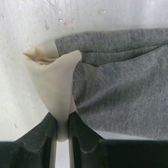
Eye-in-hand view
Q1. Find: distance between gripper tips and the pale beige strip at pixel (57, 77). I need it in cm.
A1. About 5.6 centimeters from the pale beige strip at pixel (57, 77).

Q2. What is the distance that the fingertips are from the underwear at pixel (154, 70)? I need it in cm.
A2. The underwear at pixel (154, 70) is 8.0 centimeters away.

